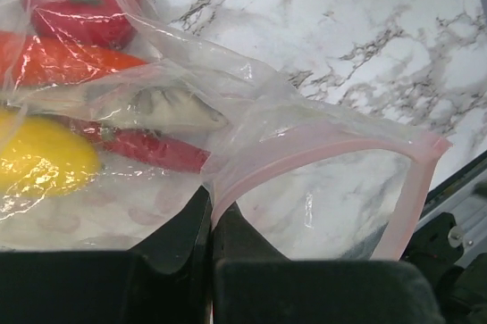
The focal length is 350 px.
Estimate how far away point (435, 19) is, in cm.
43.8
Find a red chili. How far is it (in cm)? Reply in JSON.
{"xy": [164, 152], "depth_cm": 28.3}
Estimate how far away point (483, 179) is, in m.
0.496
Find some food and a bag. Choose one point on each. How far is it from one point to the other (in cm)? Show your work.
Food: at (41, 160), depth ≈ 22.7 cm
Bag: at (88, 113), depth ≈ 24.3 cm
Offset across the image ≈ 4.1 cm
Depth offset = 24.3 − 22.7 = 1.6 cm
Total distance = √(offset across the image² + depth offset²) = √(4.1² + 1.6²) = 4.4 cm
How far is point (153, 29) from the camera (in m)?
0.289
